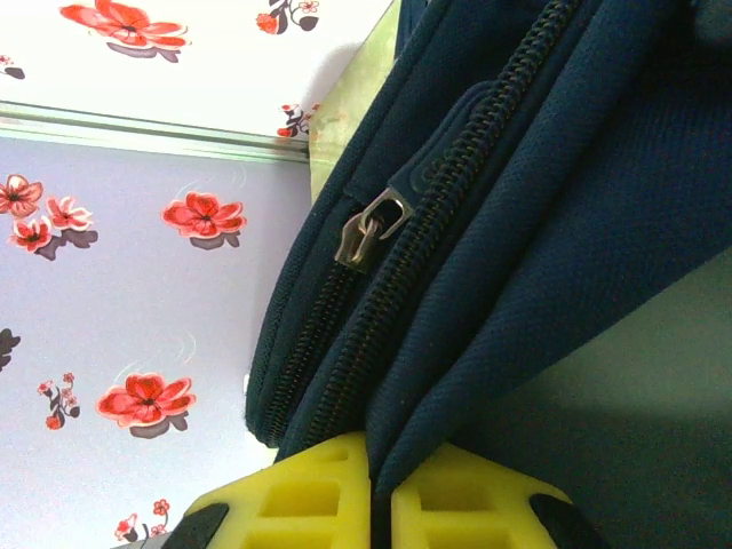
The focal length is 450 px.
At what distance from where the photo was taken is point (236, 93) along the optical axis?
585 mm

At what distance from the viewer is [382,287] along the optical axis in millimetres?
77

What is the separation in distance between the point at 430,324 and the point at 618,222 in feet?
0.10

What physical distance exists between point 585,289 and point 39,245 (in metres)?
0.70

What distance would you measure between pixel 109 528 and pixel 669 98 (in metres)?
0.72

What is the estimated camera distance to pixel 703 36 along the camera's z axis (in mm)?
63

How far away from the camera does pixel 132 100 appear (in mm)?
585

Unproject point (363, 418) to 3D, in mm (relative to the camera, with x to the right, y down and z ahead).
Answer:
(-1, 26, 81)

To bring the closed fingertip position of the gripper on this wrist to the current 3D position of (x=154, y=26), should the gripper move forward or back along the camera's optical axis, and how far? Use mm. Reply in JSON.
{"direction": "forward", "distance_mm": 364}

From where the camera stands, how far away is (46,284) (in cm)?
57.7

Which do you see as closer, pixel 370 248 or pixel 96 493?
pixel 370 248

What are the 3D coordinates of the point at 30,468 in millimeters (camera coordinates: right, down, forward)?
(-416, 237, 541)

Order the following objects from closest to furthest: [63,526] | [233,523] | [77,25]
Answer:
[233,523] < [77,25] < [63,526]

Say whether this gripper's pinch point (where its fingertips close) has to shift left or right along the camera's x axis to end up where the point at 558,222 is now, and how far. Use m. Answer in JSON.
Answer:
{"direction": "right", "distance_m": 0.025}

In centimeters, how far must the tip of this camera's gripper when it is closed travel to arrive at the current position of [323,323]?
2.9

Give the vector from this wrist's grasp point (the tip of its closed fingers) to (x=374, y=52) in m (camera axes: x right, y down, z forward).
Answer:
(0.004, -0.272, 0.375)

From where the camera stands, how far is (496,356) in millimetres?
64

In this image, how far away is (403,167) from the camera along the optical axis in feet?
0.27

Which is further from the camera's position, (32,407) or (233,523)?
(32,407)

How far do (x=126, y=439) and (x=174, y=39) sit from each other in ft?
1.64

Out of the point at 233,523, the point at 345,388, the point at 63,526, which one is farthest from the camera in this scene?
the point at 63,526

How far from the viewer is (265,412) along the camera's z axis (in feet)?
0.32

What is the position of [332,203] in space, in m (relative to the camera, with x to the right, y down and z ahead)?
(-0.008, -0.015, 0.094)

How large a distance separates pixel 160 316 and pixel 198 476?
230 millimetres

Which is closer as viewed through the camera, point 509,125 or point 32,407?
point 509,125

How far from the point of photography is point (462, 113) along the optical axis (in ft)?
0.24

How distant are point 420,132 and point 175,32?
49.2cm
